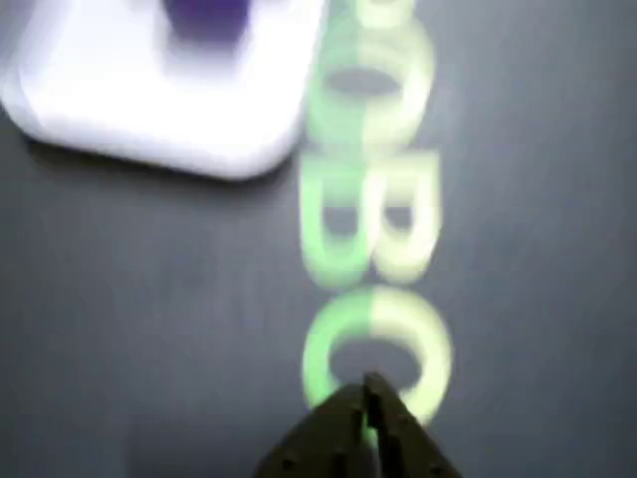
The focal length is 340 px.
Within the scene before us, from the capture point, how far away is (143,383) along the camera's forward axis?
103 mm

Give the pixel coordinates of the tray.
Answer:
(199, 128)

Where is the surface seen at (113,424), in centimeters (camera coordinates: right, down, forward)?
(-6.0, 5.3, 10.2)

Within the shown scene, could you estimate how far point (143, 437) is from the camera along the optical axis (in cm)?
10.2

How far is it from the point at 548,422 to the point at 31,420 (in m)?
0.16

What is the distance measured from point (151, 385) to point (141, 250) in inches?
1.59

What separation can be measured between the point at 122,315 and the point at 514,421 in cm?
12.5

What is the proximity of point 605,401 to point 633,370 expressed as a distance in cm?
1.4

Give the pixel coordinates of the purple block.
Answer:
(207, 17)

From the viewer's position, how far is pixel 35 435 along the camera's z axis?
0.326ft

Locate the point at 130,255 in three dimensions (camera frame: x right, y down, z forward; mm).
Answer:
(-56, 4, 104)

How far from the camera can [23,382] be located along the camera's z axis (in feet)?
0.33

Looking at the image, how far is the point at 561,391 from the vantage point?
0.359 feet

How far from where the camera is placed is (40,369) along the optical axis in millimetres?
100

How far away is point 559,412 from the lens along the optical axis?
0.357ft

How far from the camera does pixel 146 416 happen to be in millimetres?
102
